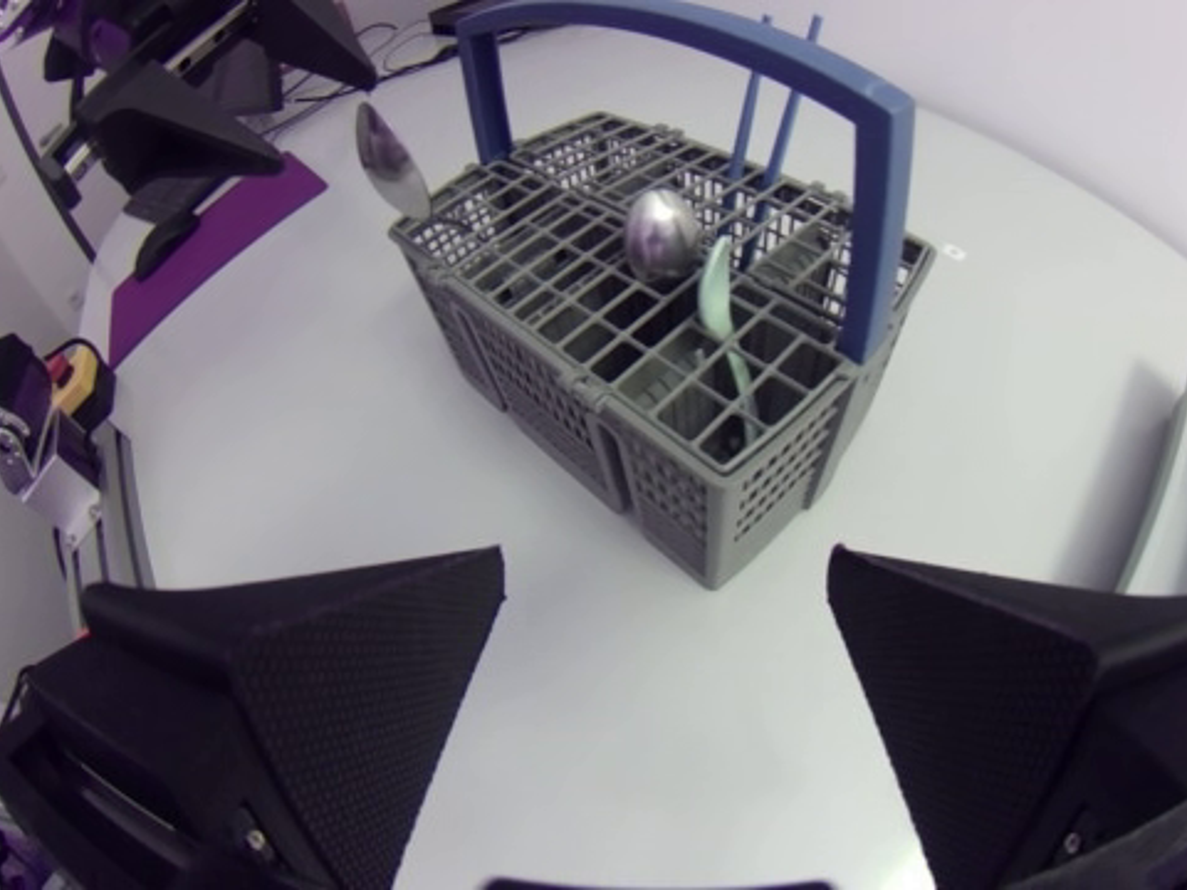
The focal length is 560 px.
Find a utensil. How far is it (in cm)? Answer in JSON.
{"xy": [659, 226], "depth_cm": 18.9}
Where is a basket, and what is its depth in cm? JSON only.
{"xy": [582, 344], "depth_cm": 19.6}
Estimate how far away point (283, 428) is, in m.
0.328
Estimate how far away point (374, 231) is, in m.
0.456
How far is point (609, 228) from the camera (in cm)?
22.8
